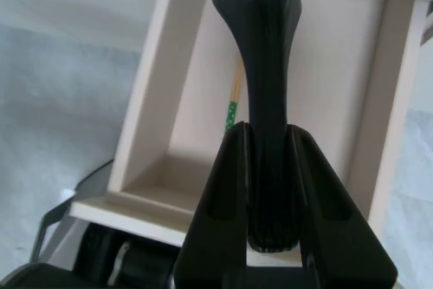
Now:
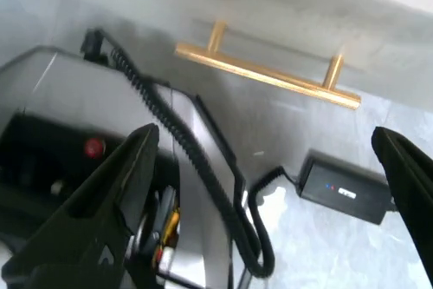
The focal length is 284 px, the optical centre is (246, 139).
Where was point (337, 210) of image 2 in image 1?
out of view
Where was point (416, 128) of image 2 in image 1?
[385, 228]
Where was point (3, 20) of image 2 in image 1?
[79, 159]
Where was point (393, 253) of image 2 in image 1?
out of view
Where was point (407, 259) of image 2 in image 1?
out of view
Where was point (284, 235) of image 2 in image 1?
out of view
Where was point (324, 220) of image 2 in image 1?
out of view
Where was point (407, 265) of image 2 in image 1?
out of view
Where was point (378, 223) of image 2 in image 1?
out of view
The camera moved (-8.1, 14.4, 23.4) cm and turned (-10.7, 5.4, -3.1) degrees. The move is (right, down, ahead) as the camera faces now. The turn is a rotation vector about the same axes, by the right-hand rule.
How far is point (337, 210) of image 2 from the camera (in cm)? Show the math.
In image 1: out of view, so can't triangulate
Depth by eye ≈ 66.0 cm
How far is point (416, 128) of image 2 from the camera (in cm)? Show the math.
In image 1: (385, 228)
Lens distortion: small
Without the rotation = (385, 228) rotated by (10.7, -5.4, 3.1) degrees = (345, 176)
Shift in x = 345 − 416 = -71 px
Pixels from centre = 345 − 246 = 99 px
Depth = (focal length × move right − pixels from centre × move ahead) / shift = (284 × (-8.1) − 99 × 23.4) / (-71) = (-2300.4 − 2316.6) / (-71) = -4617 / (-71) = 65.0 cm
